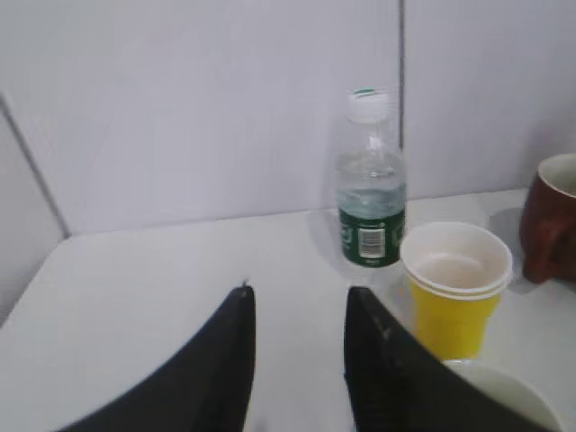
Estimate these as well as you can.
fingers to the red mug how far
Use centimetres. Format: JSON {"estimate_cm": 31.2}
